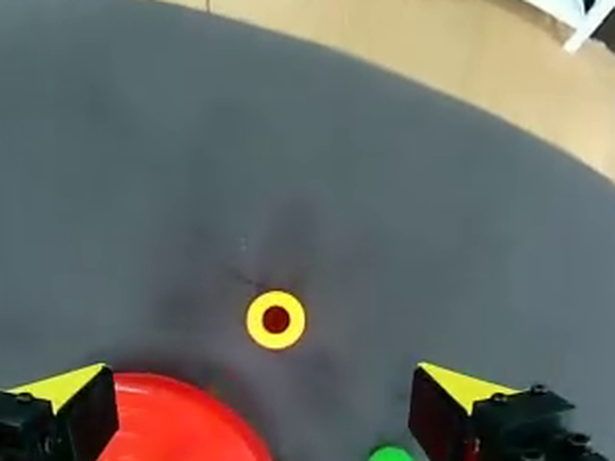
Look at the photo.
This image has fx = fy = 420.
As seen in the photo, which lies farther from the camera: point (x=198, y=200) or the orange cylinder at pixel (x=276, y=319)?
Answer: Point (x=198, y=200)
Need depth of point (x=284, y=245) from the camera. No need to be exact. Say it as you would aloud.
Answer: Twenty-five centimetres
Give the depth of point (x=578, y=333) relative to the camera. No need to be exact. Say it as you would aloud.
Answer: Twenty-five centimetres
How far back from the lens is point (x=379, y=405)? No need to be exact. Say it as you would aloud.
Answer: Twenty-three centimetres
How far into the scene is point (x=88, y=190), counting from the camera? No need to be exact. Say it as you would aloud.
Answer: Twenty-six centimetres
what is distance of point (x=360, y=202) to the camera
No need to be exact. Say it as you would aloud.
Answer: Twenty-six centimetres
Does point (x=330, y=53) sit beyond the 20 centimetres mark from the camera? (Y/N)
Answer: Y
